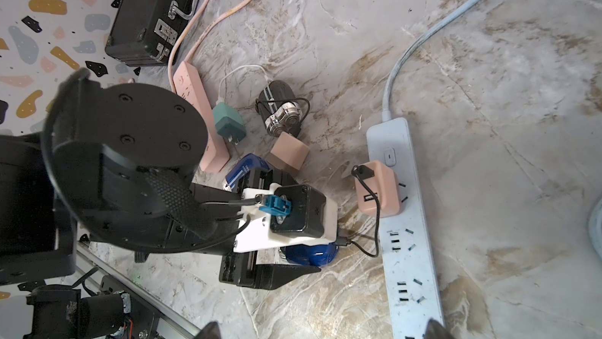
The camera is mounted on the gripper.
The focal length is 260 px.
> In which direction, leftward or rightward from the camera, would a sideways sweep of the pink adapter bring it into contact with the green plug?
leftward
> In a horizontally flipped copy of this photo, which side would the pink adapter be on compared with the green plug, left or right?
left
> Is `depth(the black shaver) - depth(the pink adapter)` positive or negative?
positive
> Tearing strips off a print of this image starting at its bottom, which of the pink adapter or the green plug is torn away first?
the pink adapter
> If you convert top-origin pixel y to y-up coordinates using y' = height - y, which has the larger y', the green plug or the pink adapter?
the green plug
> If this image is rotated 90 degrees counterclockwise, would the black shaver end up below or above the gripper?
below
